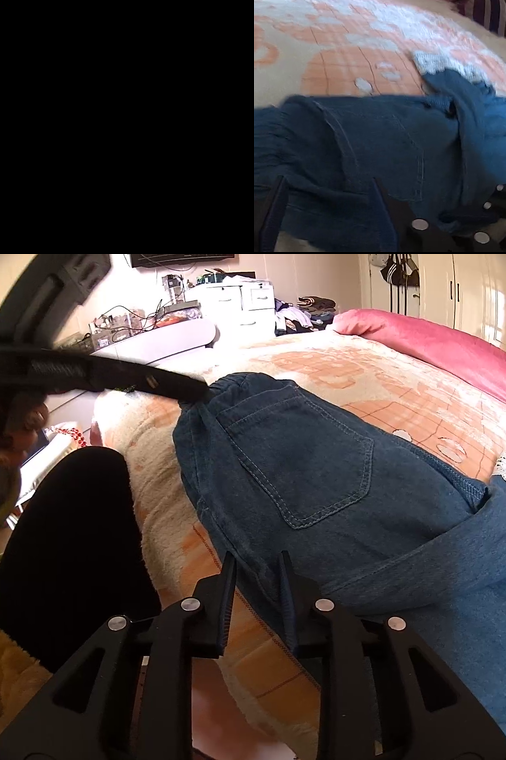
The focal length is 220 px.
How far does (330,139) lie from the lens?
0.175 meters

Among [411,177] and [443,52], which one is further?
[443,52]

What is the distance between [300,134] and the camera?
0.162 meters

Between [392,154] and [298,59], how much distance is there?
210 millimetres

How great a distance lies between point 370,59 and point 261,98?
20.5 cm

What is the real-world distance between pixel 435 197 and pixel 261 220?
0.181m

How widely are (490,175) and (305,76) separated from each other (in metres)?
0.290

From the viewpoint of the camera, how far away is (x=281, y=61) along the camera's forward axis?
298mm

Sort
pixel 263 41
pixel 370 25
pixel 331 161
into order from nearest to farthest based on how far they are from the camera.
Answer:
pixel 331 161
pixel 263 41
pixel 370 25

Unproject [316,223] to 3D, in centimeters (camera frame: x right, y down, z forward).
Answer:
(-4.3, 7.1, 14.2)

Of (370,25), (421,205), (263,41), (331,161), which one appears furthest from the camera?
(370,25)

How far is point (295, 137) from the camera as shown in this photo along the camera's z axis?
0.159 meters

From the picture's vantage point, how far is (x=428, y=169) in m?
0.235

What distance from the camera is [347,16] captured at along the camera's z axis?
0.494 metres

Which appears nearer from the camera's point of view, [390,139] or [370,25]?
[390,139]

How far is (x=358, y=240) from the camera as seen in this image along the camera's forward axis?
0.151 metres

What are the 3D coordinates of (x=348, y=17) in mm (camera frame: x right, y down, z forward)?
(-67, -271, 492)

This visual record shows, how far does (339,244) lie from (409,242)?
3.68 inches

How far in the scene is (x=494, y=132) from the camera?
32.7 centimetres

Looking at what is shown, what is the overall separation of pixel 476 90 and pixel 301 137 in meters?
0.312

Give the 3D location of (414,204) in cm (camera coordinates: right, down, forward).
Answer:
(3.5, 7.4, 19.9)

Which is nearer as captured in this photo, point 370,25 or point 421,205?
point 421,205

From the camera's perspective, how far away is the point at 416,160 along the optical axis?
0.236 m
